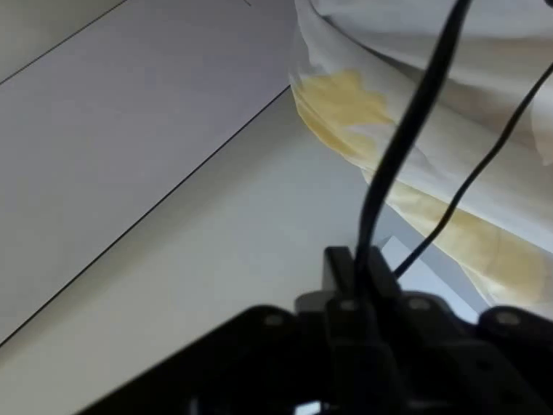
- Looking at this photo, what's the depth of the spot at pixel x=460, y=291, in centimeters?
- 92.9 cm
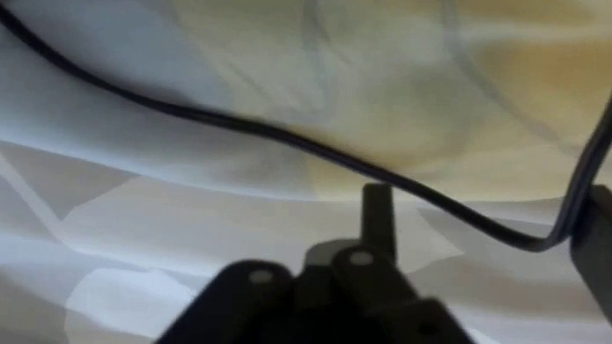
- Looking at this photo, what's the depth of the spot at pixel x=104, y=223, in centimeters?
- 31.6 cm
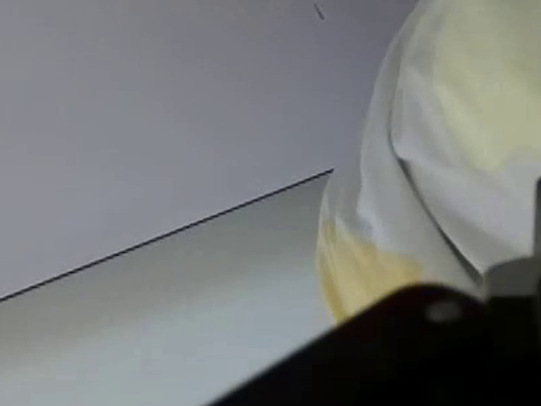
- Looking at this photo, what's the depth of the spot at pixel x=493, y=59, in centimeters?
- 51.4 cm
